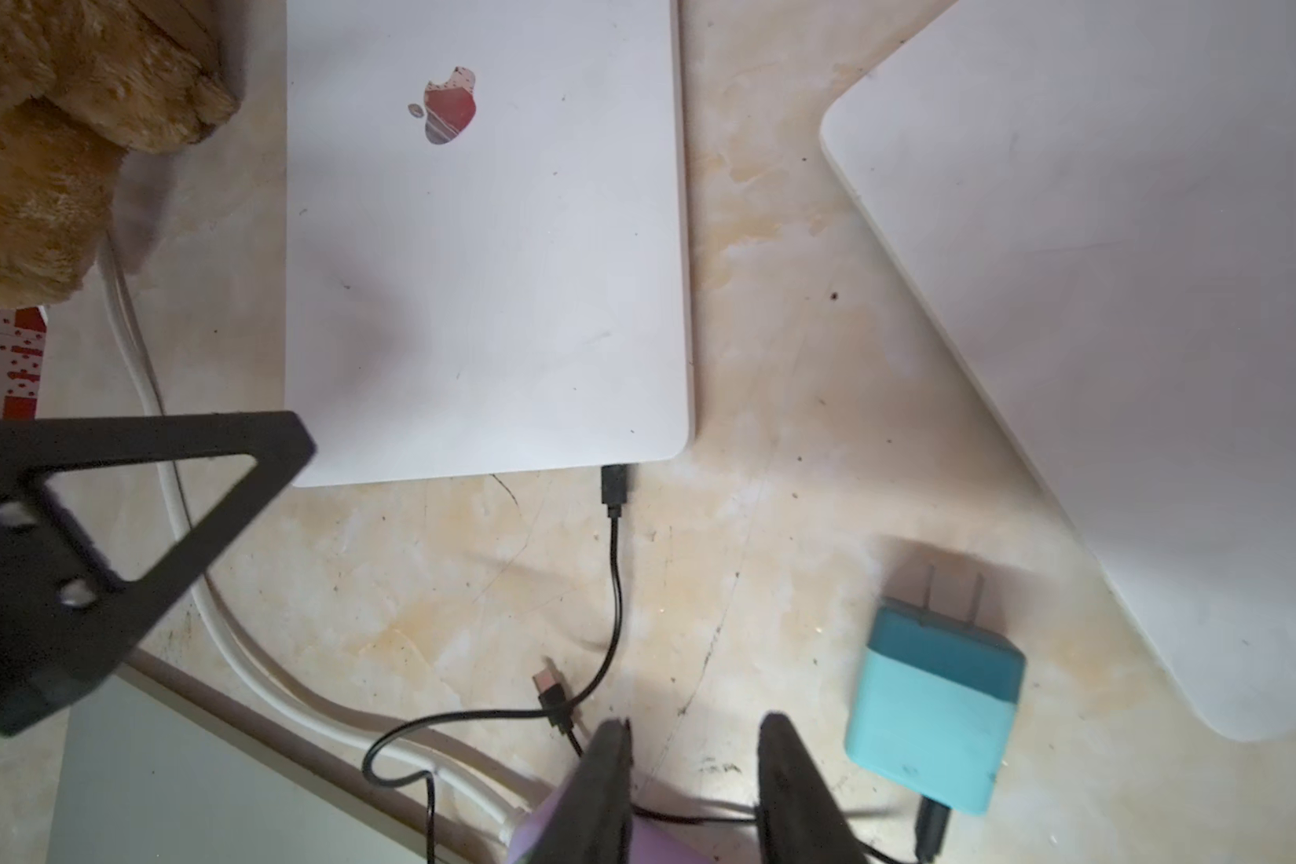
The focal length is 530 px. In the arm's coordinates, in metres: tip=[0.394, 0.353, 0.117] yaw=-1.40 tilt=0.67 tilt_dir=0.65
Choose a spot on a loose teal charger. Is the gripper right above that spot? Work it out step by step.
Loose teal charger: pixel (937, 709)
Where the gripper would land: (785, 648)
Gap right in the image ≈ 0.047 m
Gap up in the image ≈ -0.007 m
Image right, in the arm's axes = (cos(yaw), sin(yaw)) = (cos(-1.40), sin(-1.40)) = (0.170, -0.985)
Image up, in the arm's axes = (-sin(yaw), cos(yaw)) = (0.985, 0.170)
Move = gap right · image right + gap up · image up = 0.047 · (0.170, -0.985) + (-0.007) · (0.985, 0.170) = (0.001, -0.047) m
Goal = tip + move = (0.394, 0.353) + (0.001, -0.047) = (0.395, 0.306) m
Distance to move = √(0.001² + (-0.047)²) = 0.047 m
Lined up (within 0.02 m)? 0.047 ≥ 0.02, so no
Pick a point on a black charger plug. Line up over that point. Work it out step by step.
Black charger plug: pixel (614, 485)
Where the gripper would land: (785, 648)
Gap right in the image ≈ -0.063 m
Gap up in the image ≈ 0.056 m
Image right, in the arm's axes = (cos(yaw), sin(yaw)) = (cos(-1.40), sin(-1.40)) = (0.170, -0.985)
Image up, in the arm's axes = (-sin(yaw), cos(yaw)) = (0.985, 0.170)
Move = gap right · image right + gap up · image up = -0.063 · (0.170, -0.985) + 0.056 · (0.985, 0.170) = (0.044, 0.072) m
Goal = tip + move = (0.394, 0.353) + (0.044, 0.072) = (0.438, 0.425) m
Distance to move = √(0.044² + 0.072²) = 0.084 m
Already lined up (within 0.02 m)? 0.084 ≥ 0.02, so no
